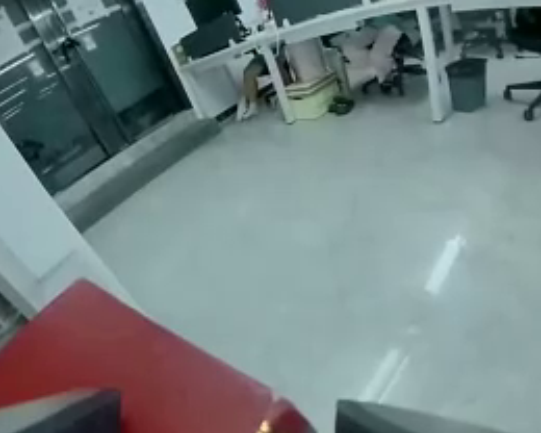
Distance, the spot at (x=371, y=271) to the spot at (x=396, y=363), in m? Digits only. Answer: 0.36
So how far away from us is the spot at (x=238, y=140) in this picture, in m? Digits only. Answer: 2.69
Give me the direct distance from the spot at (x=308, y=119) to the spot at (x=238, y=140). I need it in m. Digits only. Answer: 0.63
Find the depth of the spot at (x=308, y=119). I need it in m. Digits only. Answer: 2.52
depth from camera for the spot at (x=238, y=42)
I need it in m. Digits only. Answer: 2.42
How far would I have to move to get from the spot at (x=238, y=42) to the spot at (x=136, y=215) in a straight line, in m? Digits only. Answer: 1.62
